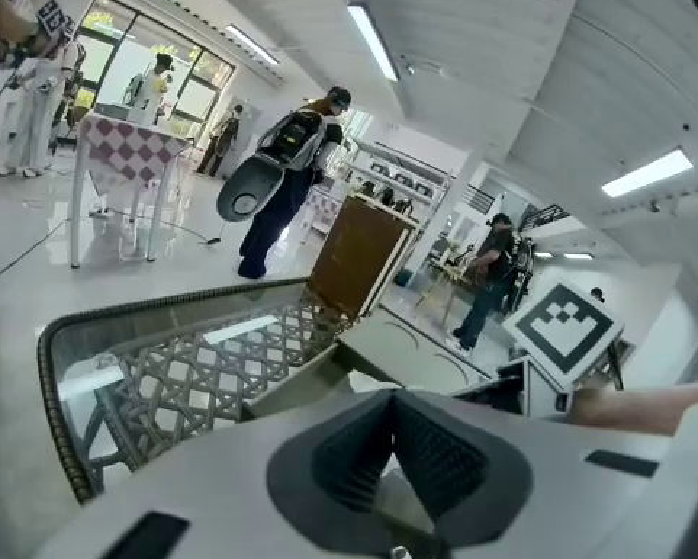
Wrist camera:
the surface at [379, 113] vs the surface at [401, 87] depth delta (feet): 3
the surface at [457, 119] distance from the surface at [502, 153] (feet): 3
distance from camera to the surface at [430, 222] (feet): 11
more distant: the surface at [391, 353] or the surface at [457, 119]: surface at [457, 119]
